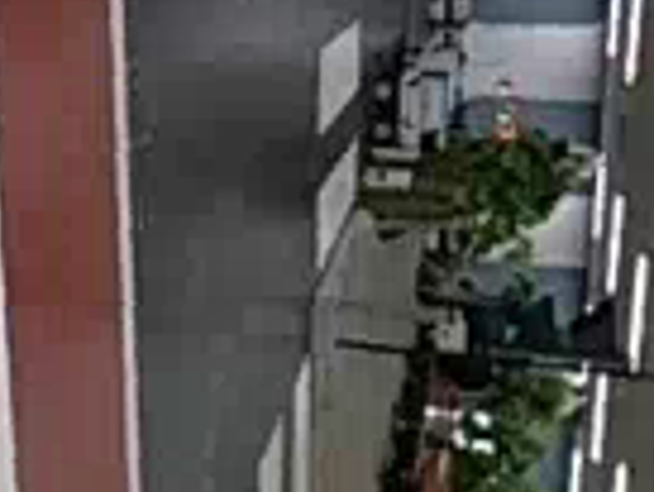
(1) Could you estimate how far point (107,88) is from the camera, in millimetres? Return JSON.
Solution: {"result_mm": 2944}
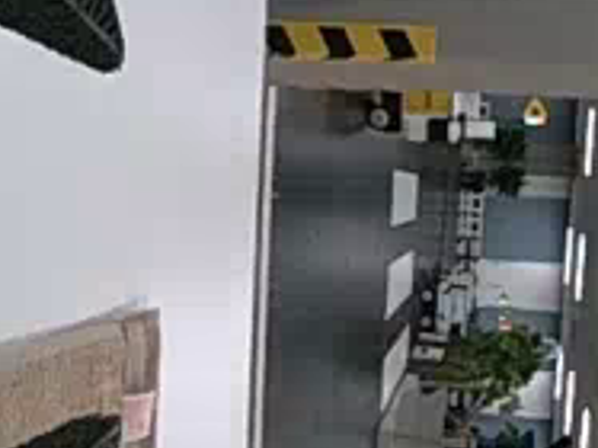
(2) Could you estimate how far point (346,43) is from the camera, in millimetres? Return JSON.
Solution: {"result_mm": 2135}
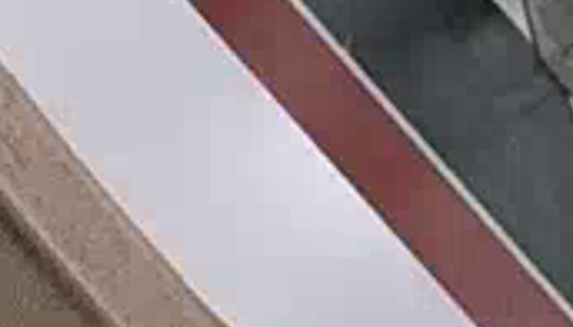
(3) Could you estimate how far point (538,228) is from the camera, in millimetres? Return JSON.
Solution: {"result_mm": 3826}
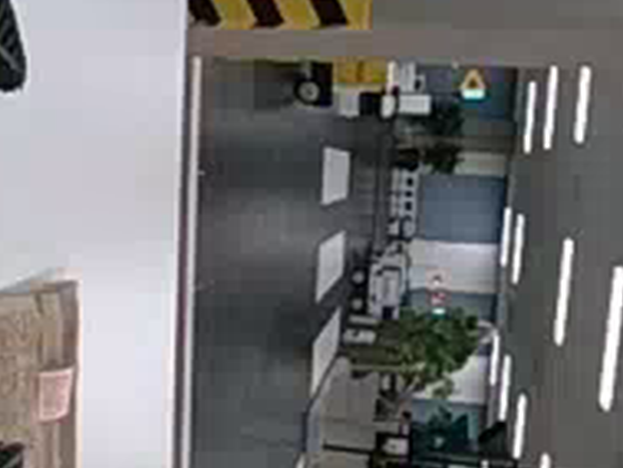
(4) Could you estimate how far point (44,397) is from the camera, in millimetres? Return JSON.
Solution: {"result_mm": 376}
